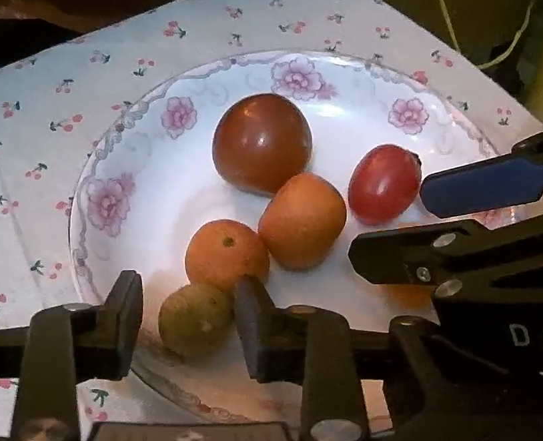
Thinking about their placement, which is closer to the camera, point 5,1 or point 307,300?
point 307,300

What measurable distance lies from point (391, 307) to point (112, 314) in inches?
4.61

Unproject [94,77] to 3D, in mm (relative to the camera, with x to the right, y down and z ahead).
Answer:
(-102, -83, 268)

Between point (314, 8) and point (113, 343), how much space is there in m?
0.28

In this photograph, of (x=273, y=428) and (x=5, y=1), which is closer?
(x=273, y=428)

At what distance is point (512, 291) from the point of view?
0.303 feet

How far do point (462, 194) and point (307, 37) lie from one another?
17.0 centimetres

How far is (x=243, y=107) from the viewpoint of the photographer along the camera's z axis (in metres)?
0.20

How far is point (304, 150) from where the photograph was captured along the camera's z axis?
202mm

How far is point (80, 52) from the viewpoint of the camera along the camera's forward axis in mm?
279

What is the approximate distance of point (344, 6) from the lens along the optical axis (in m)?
0.32

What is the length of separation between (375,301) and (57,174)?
16.1cm

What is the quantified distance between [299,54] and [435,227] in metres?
0.13

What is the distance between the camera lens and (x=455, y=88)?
277 mm

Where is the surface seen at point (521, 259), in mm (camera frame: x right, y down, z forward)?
(61, 11, 110)

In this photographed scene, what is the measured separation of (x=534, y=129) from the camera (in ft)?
0.85

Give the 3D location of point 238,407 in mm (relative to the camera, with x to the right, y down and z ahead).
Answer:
(-9, 59, 150)

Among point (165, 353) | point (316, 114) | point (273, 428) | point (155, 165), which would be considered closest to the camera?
point (273, 428)

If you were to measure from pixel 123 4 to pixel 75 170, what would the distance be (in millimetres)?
192

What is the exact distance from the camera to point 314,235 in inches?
7.04

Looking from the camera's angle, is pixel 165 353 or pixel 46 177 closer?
pixel 165 353

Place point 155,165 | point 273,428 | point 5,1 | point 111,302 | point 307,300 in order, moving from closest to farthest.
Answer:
point 273,428, point 111,302, point 307,300, point 155,165, point 5,1

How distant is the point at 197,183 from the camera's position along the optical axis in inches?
8.60
